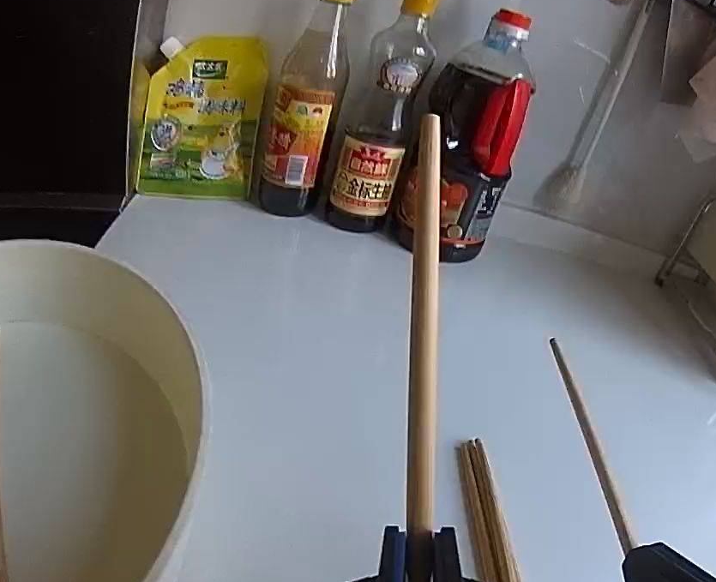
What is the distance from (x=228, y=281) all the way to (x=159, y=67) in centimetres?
26.9

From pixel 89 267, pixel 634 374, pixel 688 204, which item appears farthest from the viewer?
pixel 688 204

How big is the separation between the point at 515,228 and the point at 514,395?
28.6 centimetres

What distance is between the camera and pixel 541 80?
1.721 ft

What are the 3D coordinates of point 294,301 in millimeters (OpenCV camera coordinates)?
(-51, 7, 422)

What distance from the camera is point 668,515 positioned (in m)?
0.309

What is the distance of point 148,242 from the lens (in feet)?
1.501

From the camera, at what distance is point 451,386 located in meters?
0.376

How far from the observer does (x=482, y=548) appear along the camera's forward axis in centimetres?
26.2

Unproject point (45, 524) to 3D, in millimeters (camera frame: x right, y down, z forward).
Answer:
(-154, 100, 202)

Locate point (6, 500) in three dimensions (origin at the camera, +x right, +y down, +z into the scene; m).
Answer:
(-0.181, 0.091, 0.206)

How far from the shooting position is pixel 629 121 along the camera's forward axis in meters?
0.539

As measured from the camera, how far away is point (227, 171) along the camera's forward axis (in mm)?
538

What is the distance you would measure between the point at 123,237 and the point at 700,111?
23.27 inches

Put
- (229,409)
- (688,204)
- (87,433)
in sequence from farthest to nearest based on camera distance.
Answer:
(688,204)
(229,409)
(87,433)

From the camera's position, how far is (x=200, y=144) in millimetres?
524

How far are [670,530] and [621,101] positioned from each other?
46.3 cm

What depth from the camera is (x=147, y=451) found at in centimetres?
25.0

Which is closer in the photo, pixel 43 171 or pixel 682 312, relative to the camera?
pixel 43 171

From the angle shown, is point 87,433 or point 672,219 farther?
point 672,219

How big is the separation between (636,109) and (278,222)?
1.387ft

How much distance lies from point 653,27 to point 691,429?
1.435 feet
